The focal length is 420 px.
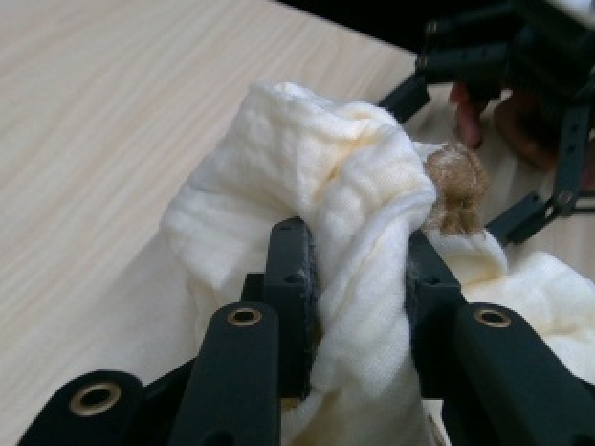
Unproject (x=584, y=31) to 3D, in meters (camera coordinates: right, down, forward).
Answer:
(0.110, -0.074, 0.157)

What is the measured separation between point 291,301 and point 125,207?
15.3 centimetres

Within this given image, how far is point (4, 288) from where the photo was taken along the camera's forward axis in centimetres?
17.2

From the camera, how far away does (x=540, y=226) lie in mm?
195

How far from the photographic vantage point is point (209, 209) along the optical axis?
0.130 metres

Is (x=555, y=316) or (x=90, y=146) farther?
(x=90, y=146)

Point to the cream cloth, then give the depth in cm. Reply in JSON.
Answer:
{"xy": [351, 188], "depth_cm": 9.4}

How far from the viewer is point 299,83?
0.286 m

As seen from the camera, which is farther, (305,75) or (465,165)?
(305,75)

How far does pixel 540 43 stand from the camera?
190 mm

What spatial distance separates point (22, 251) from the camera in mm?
183

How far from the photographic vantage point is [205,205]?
0.131 meters

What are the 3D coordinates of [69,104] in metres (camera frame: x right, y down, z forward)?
(-0.132, -0.069, 0.243)

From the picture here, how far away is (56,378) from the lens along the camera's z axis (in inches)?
6.08

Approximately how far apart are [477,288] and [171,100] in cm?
21.9

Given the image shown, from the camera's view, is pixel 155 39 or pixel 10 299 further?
pixel 155 39

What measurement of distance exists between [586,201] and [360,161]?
0.504 ft

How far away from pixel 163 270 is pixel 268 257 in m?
0.114
